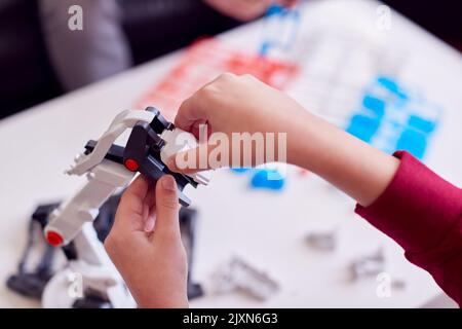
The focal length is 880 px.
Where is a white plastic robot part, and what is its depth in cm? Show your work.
Location: (86, 202)
Edges: (48, 242), (121, 166)
Size in pixels = sqrt((121 - 48)^2 + (242 - 166)^2) = 105 px
Physical size ≈ 9.0 cm
Depth = focal length * physical size / size in pixels = 880 * 9.0 / 105 = 75.4 cm
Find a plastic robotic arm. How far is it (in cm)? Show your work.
Location: (121, 168)
Edges: (45, 227), (172, 126)
Size in pixels = sqrt((172 - 45)^2 + (227 - 126)^2) = 162 px
Physical size ≈ 13.2 cm
Depth = focal length * physical size / size in pixels = 880 * 13.2 / 162 = 71.7 cm
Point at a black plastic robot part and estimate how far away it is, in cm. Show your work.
Location: (147, 153)
Edges: (89, 141), (195, 187)
Size in pixels = sqrt((195 - 89)^2 + (187 - 141)^2) = 116 px
Physical size ≈ 9.2 cm
Depth = focal length * physical size / size in pixels = 880 * 9.2 / 116 = 69.8 cm
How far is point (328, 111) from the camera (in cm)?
103.5
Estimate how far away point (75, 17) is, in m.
1.10
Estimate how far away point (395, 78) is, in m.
1.10
